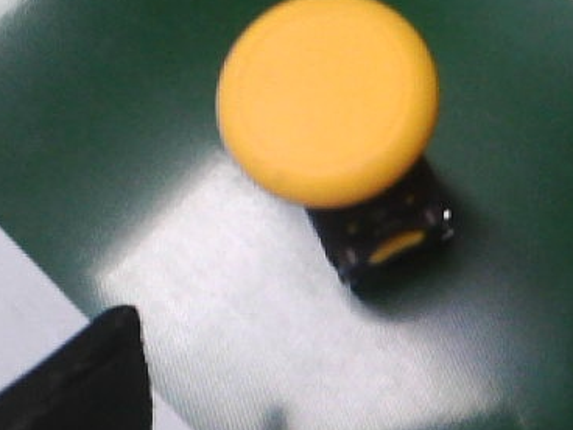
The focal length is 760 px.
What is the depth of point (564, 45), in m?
0.206
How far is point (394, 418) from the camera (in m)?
0.179
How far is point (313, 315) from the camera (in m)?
0.188
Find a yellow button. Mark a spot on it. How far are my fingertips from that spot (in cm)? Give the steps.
Where the fingertips would meet: pixel (404, 356), depth ~ 11.7 cm
Yellow button: pixel (329, 81), depth ~ 9.6 cm
Forward = object depth - fingertip depth = 9.6 - 11.7 = -2.1 cm
Right of the fingertips ~ -1.0 cm
Down from the fingertips ~ -4.0 cm
Total distance = sqrt(forward**2 + right**2 + down**2) = sqrt((-2.1)**2 + (-1.0)**2 + (-4.0)**2) = 4.6 cm
